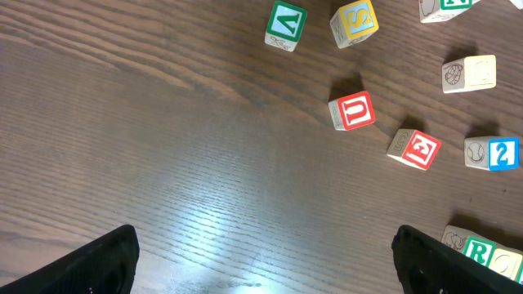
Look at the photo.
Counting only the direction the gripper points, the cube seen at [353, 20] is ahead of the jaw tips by 19.0 centimeters.
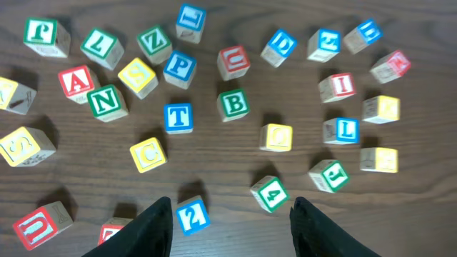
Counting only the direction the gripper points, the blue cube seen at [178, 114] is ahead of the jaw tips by 16.8 centimeters.
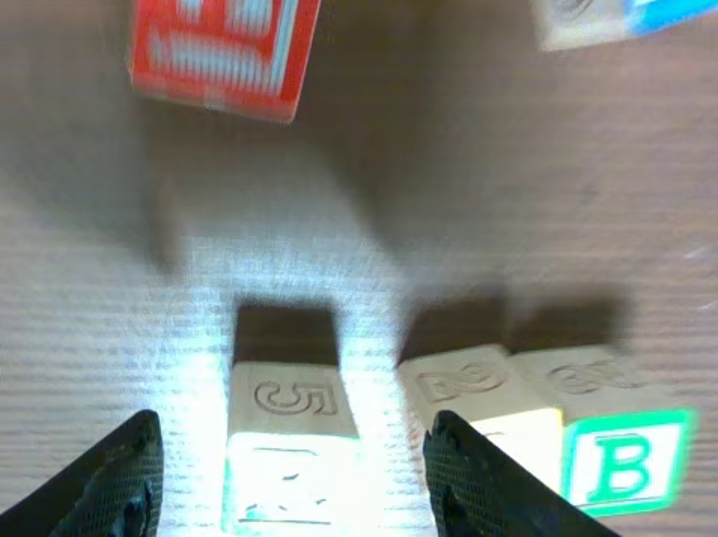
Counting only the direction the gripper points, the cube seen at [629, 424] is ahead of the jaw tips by 1.3 centimeters.
